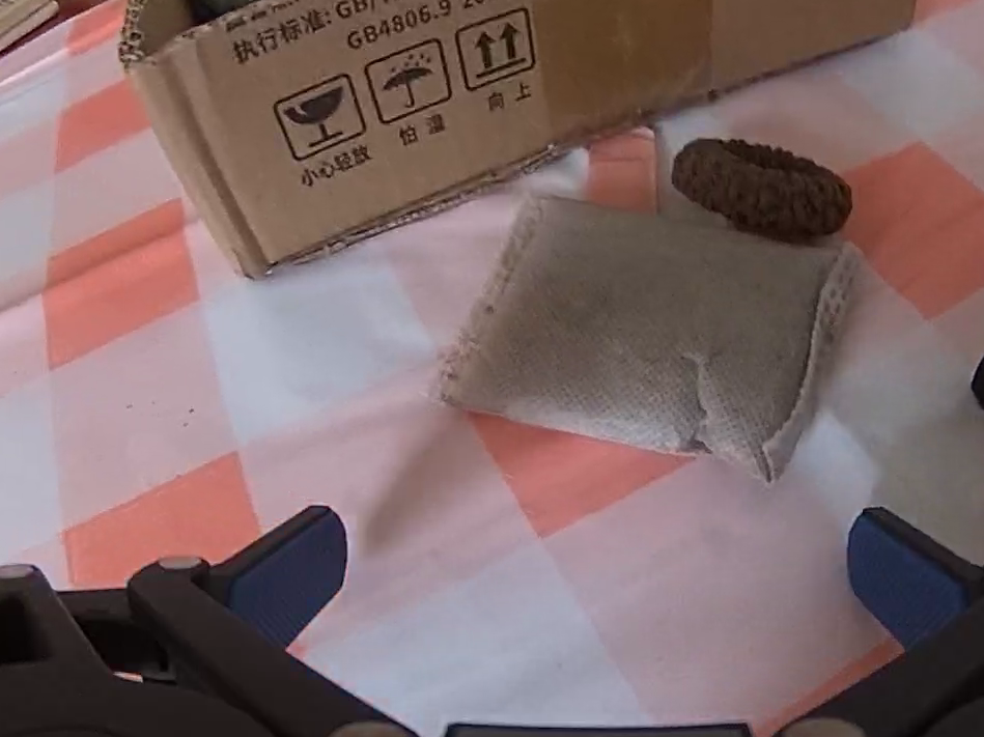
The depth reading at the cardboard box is 0.181 m.
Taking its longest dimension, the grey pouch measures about 0.083 m.
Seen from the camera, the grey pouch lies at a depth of 0.173 m.
